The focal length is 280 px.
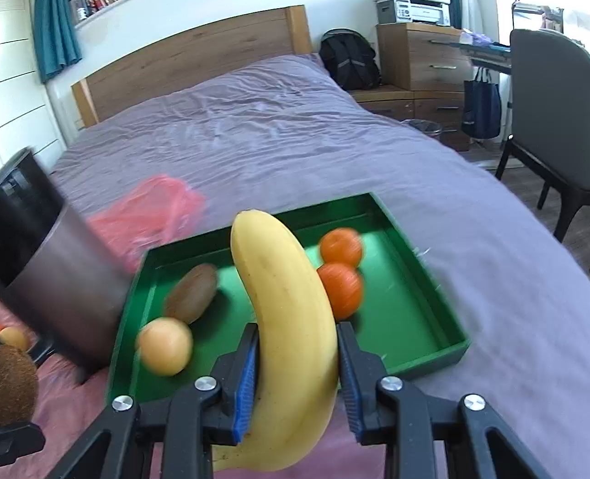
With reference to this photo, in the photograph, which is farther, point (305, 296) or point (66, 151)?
point (66, 151)

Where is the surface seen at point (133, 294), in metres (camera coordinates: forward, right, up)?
(0.270, -0.179, -0.058)

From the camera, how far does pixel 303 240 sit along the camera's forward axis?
328 mm

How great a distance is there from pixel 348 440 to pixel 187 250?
0.922ft

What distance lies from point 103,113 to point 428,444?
205.5cm

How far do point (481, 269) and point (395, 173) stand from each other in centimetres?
21.9

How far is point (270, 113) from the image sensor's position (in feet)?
2.605

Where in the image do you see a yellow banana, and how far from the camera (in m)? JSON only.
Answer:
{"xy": [292, 317], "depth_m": 0.098}

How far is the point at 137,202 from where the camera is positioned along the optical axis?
1.398 feet

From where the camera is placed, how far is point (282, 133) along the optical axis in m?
0.646

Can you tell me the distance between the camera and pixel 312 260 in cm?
30.1

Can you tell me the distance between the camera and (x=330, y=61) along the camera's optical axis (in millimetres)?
1374

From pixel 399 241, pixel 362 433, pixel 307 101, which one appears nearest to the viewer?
pixel 362 433

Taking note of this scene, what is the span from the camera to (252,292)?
11.0cm

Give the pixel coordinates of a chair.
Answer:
(557, 134)

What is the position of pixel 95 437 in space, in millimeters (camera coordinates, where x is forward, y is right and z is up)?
(44, -51, -48)

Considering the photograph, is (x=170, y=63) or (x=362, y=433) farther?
(x=170, y=63)

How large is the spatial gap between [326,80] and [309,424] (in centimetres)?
140.6

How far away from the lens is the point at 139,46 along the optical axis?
48.32 inches
